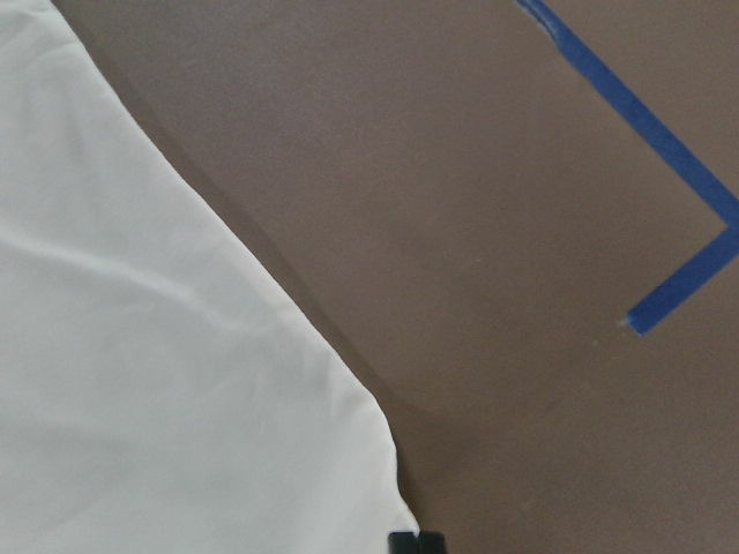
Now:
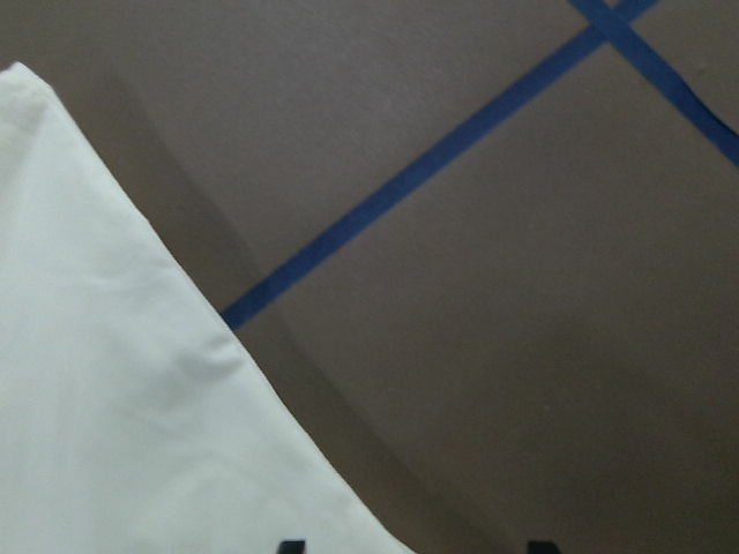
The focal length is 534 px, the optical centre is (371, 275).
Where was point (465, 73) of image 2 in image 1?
out of view
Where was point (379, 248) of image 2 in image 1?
out of view
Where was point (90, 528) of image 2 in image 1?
out of view
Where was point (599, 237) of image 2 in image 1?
out of view
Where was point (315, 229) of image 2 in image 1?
out of view
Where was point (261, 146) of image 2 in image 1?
out of view
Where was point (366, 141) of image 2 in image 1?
out of view
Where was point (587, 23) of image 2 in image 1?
out of view
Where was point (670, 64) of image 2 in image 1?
out of view
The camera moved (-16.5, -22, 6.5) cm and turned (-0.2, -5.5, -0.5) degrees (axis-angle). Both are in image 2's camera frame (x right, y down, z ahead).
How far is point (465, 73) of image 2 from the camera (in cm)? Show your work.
Match in image 1: out of view, so can't triangulate
Depth by eye: about 21.9 cm
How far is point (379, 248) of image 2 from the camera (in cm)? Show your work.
Match in image 1: out of view, so can't triangulate
Depth by eye: about 21.4 cm
